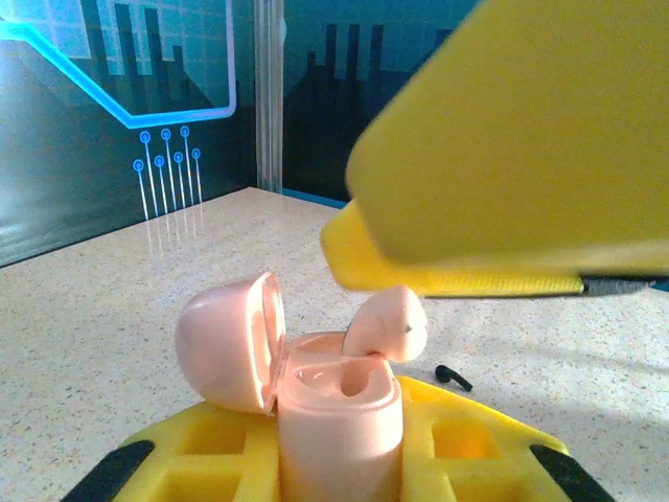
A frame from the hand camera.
The surface at [70, 485] or the pink charging case at [339, 424], which one's closer?
The pink charging case at [339, 424]
Can you tell how far the surface at [395, 74] is from the camera? Roughly is fine.
About 66 cm
Next, the distance between the surface at [553, 362] and the pink charging case at [339, 424]. Roughly is fine.
About 39 cm
the surface at [68, 410] further from lens than the surface at [249, 89]
True or false?
False
Which of the surface at [72, 439] and the surface at [366, 455] is at the greater distance from the camera?
The surface at [72, 439]
From the surface at [70, 485], how far is the surface at [366, 455]? Roughly is fine.
About 28 cm
What's the distance to the surface at [553, 362] from the camera position? Roughly is fine.
About 37 cm
Could you work out the distance between the surface at [395, 74] and the surface at [68, 410]? Roughly is fine.
About 62 cm
